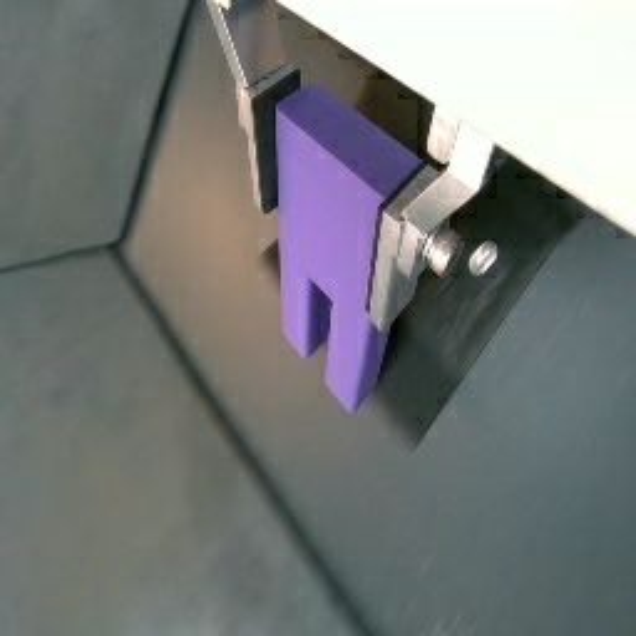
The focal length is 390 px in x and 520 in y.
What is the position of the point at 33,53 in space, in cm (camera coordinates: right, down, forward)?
(-20.7, -14.8, 28.7)

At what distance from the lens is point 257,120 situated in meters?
0.14

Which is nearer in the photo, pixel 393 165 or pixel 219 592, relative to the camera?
pixel 393 165

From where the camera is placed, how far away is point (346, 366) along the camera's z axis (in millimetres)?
176

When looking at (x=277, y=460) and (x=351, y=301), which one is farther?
(x=277, y=460)

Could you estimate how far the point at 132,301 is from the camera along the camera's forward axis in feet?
1.14

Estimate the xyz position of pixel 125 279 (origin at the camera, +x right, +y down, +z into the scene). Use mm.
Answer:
(-172, -27, 357)

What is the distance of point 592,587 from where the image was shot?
193 mm

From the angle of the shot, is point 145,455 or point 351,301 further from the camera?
point 145,455

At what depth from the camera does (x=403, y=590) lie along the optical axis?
24.9cm

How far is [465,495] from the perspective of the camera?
0.22 metres

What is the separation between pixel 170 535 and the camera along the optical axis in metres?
0.28

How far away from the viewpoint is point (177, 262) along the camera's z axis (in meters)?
0.33

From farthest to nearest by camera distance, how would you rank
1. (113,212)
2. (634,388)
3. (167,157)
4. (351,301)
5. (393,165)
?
1. (113,212)
2. (167,157)
3. (634,388)
4. (351,301)
5. (393,165)

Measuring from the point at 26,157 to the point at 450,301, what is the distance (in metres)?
0.34

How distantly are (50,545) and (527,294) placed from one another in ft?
1.11

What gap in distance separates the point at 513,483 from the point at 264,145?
183 mm

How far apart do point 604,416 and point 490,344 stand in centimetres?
5.6

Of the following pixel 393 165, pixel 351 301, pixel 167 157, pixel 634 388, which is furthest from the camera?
pixel 167 157

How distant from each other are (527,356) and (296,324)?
0.12 meters

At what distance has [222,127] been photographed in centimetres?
28.6

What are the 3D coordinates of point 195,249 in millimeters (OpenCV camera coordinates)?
(-94, -42, 314)

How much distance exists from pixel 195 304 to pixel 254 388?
0.08 metres
